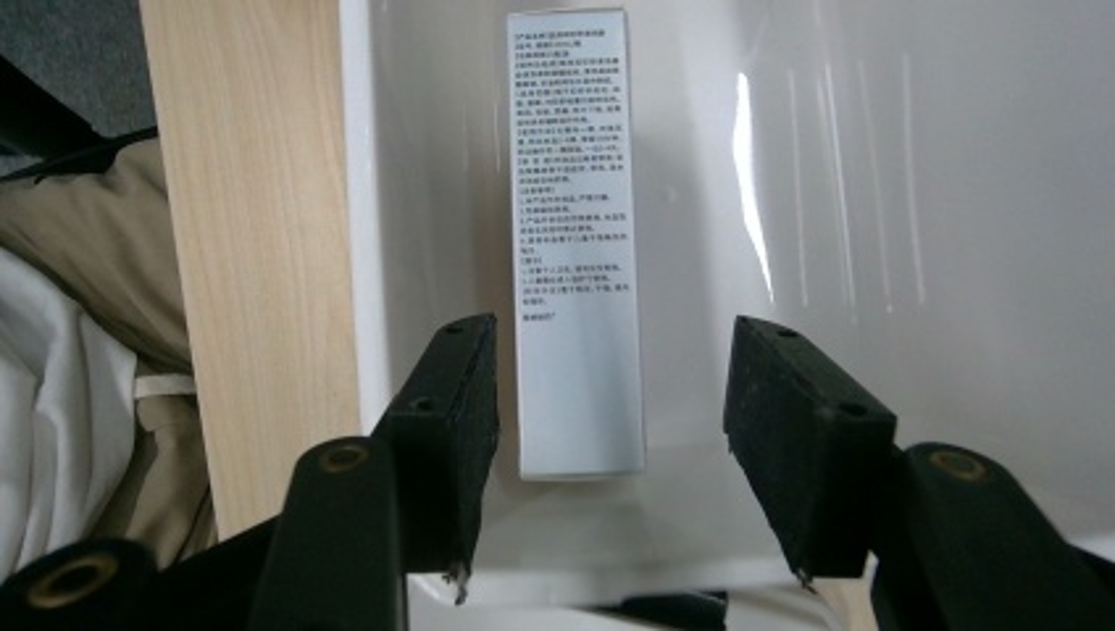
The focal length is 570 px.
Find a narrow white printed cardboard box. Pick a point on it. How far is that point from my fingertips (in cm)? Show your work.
Where the fingertips would meet: pixel (602, 348), depth ≈ 11.2 cm
Narrow white printed cardboard box: pixel (566, 46), depth ≈ 15.9 cm
Forward = object depth - fingertip depth = 15.9 - 11.2 = 4.7 cm
Right of the fingertips ≈ -0.6 cm
Down from the fingertips ≈ -8.2 cm
Total distance = sqrt(forward^2 + right^2 + down^2) = sqrt(4.7^2 + (-0.6)^2 + (-8.2)^2) = 9.5 cm
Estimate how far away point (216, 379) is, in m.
0.259
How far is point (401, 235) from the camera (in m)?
0.133
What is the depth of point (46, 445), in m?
0.301
